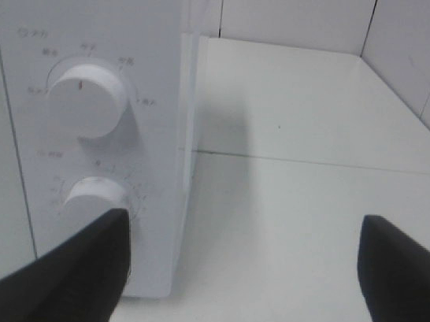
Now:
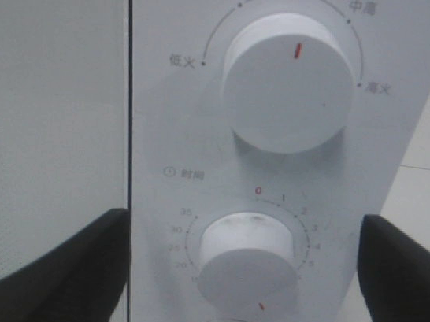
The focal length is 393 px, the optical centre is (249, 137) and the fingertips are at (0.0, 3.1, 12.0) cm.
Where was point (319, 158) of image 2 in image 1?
[128, 144]
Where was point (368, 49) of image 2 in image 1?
[136, 81]
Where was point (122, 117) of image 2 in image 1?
[8, 123]
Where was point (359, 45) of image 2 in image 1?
[130, 79]
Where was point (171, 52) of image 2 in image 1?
[28, 86]
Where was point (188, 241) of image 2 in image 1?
[62, 197]
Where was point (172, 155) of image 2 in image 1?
[40, 143]
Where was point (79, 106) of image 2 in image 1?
out of view
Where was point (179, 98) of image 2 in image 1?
[38, 110]
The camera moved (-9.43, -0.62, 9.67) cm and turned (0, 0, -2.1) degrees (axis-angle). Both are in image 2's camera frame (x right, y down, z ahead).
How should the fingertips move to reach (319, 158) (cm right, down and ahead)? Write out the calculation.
Match in image 1: (128, 144)
Lens distortion: small
Corrected for the turn = (128, 144) rotated by (0, 0, 2.1) degrees = (128, 140)
Parallax in x = 128 - 319 = -191 px
Pixels from centre = 128 - 249 = -121 px
Depth = (focal length × move right - pixels from centre × move ahead) / parallax = (393 × (-9.43) - (-121) × 9.67) / (-191) = (-3705.99 - (-1170.07)) / (-191) = -2535.92 / (-191) = 13.3 cm
Right of the camera = (x - centre x) × depth / focal length = (319 - 249) × 13.3 / 393 = 2.4 cm
Down from the camera = (y - centre y) × depth / focal length = (158 - 137) × 13.3 / 393 = 0.7 cm
Offset = (right, down, depth) - fingertips = (2.4, 0.7, 13.3) - (0.0, 3.1, 12.0) = (2.4, -2.4, 1.3) cm
Between the fingers? no
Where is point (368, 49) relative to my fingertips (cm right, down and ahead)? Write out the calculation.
Match in image 1: (136, 81)
Lens distortion: small
Corrected for the turn = (136, 81) rotated by (0, 0, 2.1) degrees = (138, 77)
Parallax in x = 138 - 368 = -230 px
Pixels from centre = 138 - 249 = -111 px
Depth = (focal length × move right - pixels from centre × move ahead) / parallax = (393 × (-9.43) - (-111) × 9.67) / (-230) = (-3705.99 - (-1073.37)) / (-230) = -2632.62 / (-230) = 11.4 cm
Right of the camera = (x - centre x) × depth / focal length = (368 - 249) × 11.4 / 393 = 3.5 cm
Down from the camera = (y - centre y) × depth / focal length = (49 - 137) × 11.4 / 393 = -2.6 cm
Offset = (right, down, depth) - fingertips = (3.5, -2.6, 11.4) - (0.0, 3.1, 12.0) = (3.5, -5.7, -0.6) cm
Between the fingers? no
